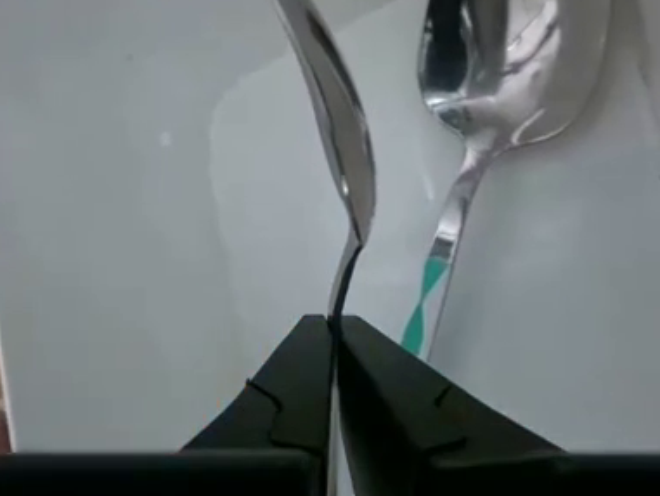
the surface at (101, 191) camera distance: 6 inches
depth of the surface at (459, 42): 5 inches
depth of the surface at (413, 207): 6 inches
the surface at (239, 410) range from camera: 3 inches
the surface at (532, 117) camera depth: 5 inches
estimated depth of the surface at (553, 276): 5 inches
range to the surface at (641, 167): 5 inches
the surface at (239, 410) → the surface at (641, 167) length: 4 inches
